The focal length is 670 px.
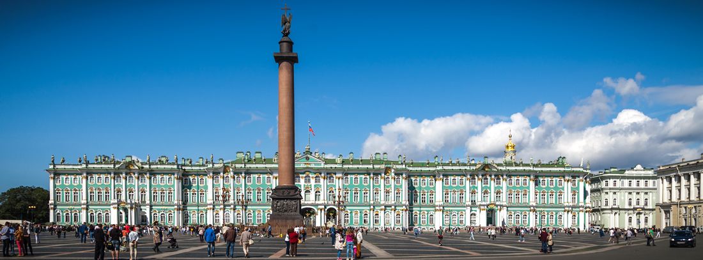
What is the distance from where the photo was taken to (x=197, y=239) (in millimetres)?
61406

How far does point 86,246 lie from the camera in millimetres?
42812

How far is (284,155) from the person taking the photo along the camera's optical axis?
2232 inches

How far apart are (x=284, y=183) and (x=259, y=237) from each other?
501 cm

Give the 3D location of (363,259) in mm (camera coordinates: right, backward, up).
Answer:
(584, -32906, -6412)

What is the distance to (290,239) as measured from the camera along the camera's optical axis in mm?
33594

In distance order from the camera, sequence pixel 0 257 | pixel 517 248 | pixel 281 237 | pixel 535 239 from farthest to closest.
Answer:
pixel 535 239, pixel 281 237, pixel 517 248, pixel 0 257

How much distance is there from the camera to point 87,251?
37375mm

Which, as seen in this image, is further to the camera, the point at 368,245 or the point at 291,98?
the point at 291,98

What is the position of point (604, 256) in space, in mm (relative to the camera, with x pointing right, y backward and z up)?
(13761, -36250, -6889)

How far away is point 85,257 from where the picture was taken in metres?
32.4

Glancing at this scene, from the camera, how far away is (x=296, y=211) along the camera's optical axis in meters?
57.6

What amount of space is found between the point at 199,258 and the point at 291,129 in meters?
24.8

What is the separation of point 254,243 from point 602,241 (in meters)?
34.4

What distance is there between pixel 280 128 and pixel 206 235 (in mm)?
24071

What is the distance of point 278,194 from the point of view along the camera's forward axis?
187 feet

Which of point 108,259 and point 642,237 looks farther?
point 642,237

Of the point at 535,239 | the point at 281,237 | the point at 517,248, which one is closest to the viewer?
the point at 517,248

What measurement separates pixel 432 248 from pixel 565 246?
12.0 metres

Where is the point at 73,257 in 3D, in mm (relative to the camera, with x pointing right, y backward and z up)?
(-13376, -32000, -6143)

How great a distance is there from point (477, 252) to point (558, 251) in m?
5.81

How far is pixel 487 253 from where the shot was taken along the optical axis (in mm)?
39344

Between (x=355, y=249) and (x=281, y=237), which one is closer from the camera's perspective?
(x=355, y=249)
